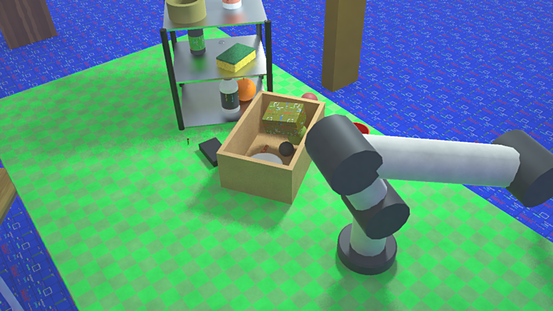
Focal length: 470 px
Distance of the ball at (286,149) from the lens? It's roughly 1.32 m from the lens.
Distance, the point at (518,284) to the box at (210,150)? 0.83 m or so.
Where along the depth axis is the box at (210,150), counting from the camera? The depth is 1.34 m.
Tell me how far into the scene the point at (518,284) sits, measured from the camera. It's 1.02 m away.
